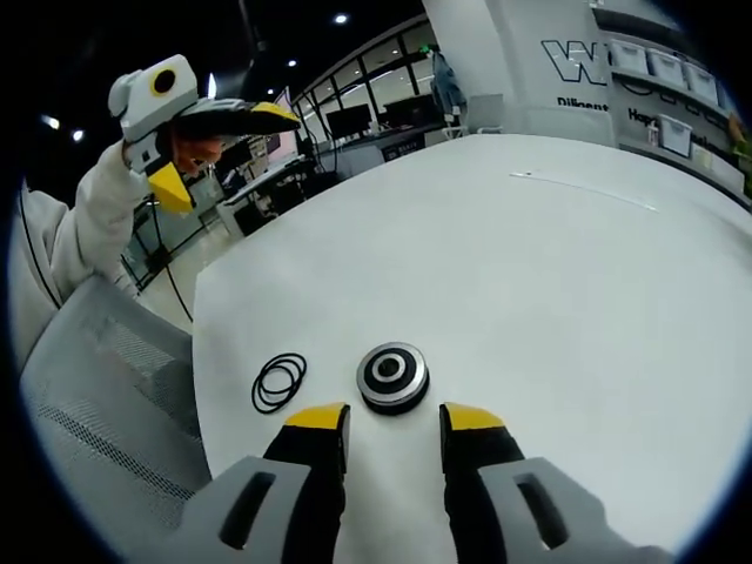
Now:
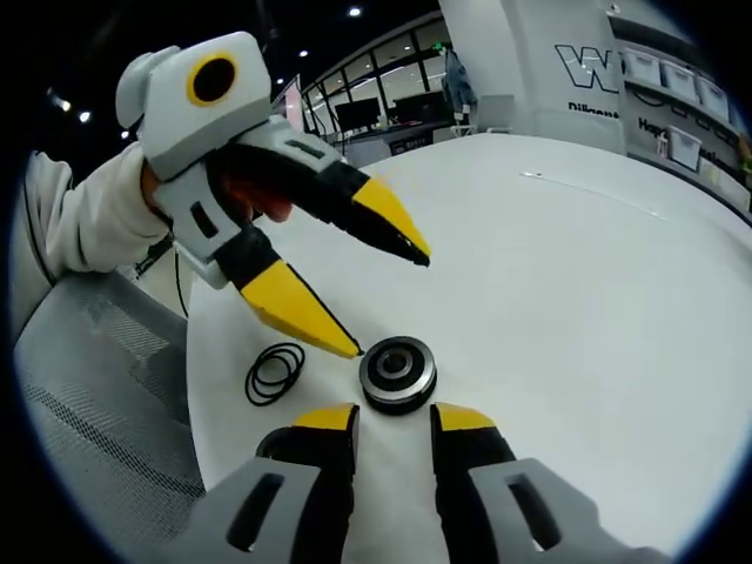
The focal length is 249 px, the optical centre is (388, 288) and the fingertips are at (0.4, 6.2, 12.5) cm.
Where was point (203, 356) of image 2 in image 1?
[210, 368]
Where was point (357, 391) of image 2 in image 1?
[355, 395]
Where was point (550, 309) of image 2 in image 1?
[541, 308]
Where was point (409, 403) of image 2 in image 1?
[404, 404]
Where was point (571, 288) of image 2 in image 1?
[562, 286]
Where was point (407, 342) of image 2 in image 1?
[400, 347]
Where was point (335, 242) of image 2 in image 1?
[330, 250]
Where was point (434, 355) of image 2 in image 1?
[424, 358]
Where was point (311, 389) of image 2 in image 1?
[313, 395]
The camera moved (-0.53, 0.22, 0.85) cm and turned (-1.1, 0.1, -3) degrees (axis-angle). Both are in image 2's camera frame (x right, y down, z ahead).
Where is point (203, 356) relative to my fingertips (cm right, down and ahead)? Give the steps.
Match in image 1: (210, 368)
Lens distortion: too large to triangulate
Estimated depth: about 19.5 cm
Right of the camera: about -18.7 cm
Down from the camera: about 7.0 cm
From the fingertips = (right, down, depth) - fingertips = (-18.7, 7.0, 19.5) - (0.4, 6.2, 12.5) = (-19.1, 0.8, 7.0) cm
Between the fingers? no
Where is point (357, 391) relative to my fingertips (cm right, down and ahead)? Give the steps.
Match in image 1: (355, 395)
Lens distortion: small
With the camera's turn undone = (355, 395) rotated by (1.1, -0.1, 3) degrees = (349, 388)
Disparity in x = 349 - 357 = -8 px, too small to triangulate
Estimated depth: about 14.0 cm
Right of the camera: about -1.8 cm
Down from the camera: about 6.2 cm
From the fingertips = (right, down, depth) - fingertips = (-1.8, 6.2, 14.0) - (0.4, 6.2, 12.5) = (-2.2, 0.0, 1.5) cm
Between the fingers? maybe
